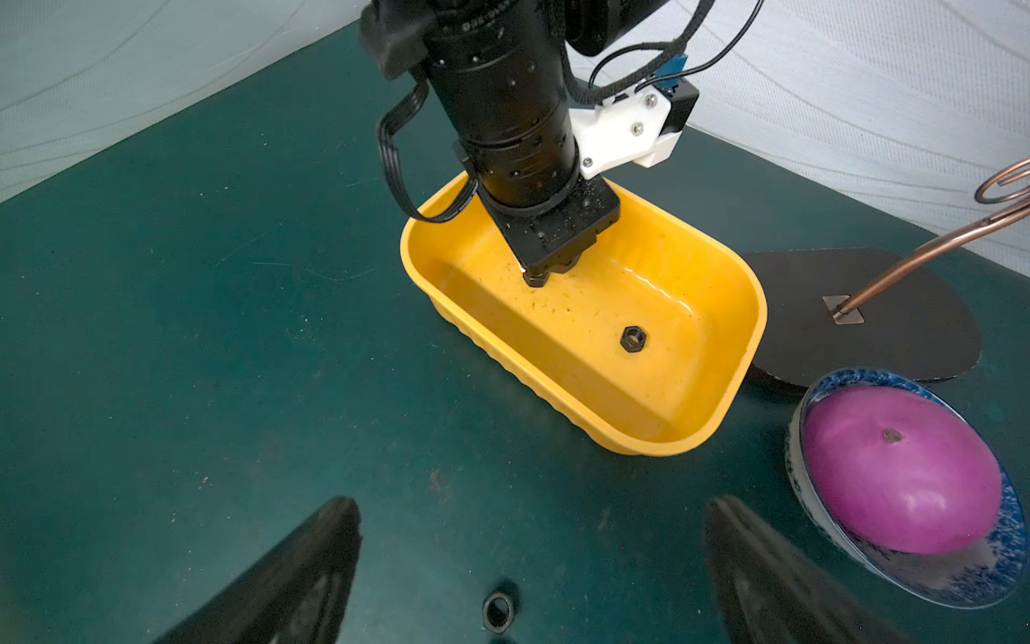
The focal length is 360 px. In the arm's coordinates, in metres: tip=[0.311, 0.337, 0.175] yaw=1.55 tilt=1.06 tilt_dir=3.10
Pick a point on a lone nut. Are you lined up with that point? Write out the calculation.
Lone nut: at (497, 612)
Where the gripper would land, going straight down: (517, 553)
Error right in the picture ≈ -0.010 m
Error up in the picture ≈ -0.027 m
Picture right, in the arm's axes = (cos(yaw), sin(yaw)) = (cos(1.55), sin(1.55)) = (0.021, 1.000)
Picture up, in the arm's axes = (-sin(yaw), cos(yaw)) = (-1.000, 0.021)
Move = error right × picture right + error up × picture up = -0.010 × (0.021, 1.000) + (-0.027) × (-1.000, 0.021) = (0.027, -0.011) m
Goal = tip + move = (0.311, 0.337) + (0.027, -0.011) = (0.338, 0.326) m
Distance to move = √(0.027² + (-0.011)²) = 0.029 m
Lined up (within 0.02 m)? 0.029 ≥ 0.02, so no
